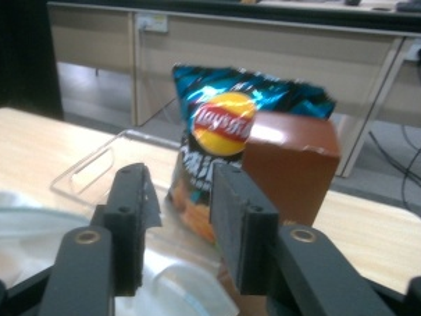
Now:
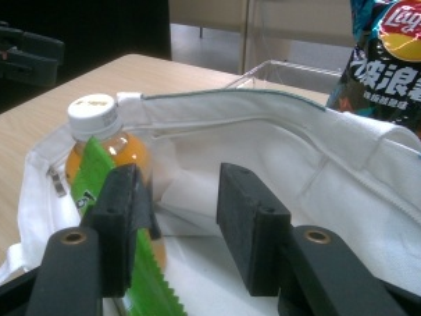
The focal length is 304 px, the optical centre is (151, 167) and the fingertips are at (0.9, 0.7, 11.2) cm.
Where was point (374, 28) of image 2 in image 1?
[190, 124]
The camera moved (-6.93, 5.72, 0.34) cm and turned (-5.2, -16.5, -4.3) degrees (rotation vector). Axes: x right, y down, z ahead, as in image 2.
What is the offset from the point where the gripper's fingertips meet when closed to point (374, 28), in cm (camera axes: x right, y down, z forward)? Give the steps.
Match in image 1: (190, 124)
Lens distortion: small
With the camera's turn undone = (190, 124) rotated by (5.2, 16.5, 4.3) degrees = (291, 97)
Parallax in x = 291 - 374 = -83 px
Pixels from centre = 291 - 151 = 140 px
Depth = (focal length * move right - pixels from centre * move ahead) / parallax = (304 * (-6.93) - 140 * 0.34) / (-83) = (-2106.72 - 47.6) / (-83) = -2154.32 / (-83) = 26.0 cm
Right of the camera ≈ 19.3 cm
Down from the camera ≈ -12.0 cm
From the fingertips = (right, down, depth) - fingertips = (19.3, -12.0, 26.0) - (0.9, 0.7, 11.2) = (18.4, -12.7, 14.8) cm
Would the fingertips close on that exact spot? no
